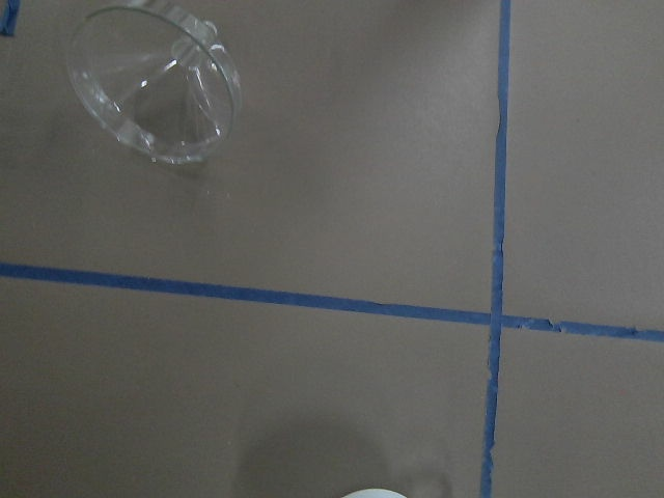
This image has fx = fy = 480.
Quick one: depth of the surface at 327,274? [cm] approx. 38.4 centimeters
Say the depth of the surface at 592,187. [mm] approx. 448 millimeters
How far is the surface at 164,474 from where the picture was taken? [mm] approx. 339 millimeters
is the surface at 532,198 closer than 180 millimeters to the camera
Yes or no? no
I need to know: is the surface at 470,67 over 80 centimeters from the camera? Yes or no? no
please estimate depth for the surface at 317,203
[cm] approx. 39.1 centimeters
